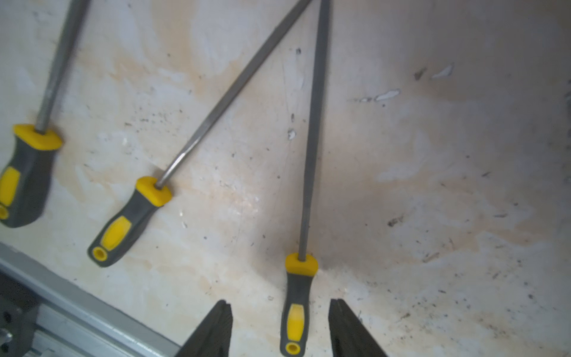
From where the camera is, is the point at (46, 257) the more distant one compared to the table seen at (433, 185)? Yes.
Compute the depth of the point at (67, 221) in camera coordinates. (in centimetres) 12.7 cm.
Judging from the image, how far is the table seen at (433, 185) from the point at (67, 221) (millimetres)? 209 mm.
